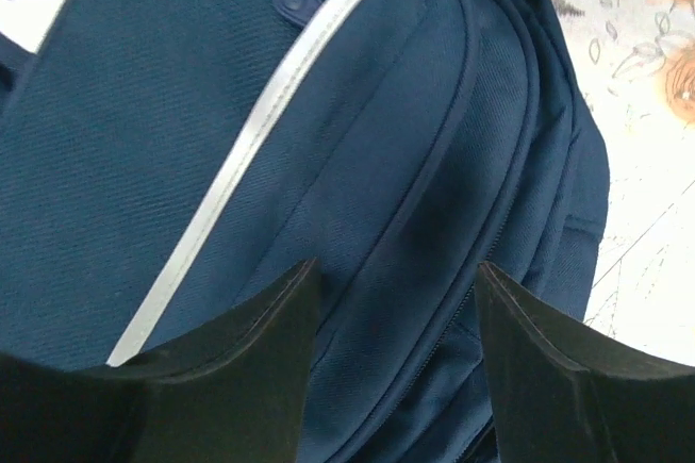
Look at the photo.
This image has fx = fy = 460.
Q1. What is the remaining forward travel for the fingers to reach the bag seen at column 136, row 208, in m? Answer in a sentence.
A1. Moving straight along its axis, the tool tip reaches the level of the bag seen at column 136, row 208 after 0.021 m.

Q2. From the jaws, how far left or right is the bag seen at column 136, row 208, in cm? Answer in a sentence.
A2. Measured left/right from the fingertips, the bag seen at column 136, row 208 sits 9.2 cm to the left.

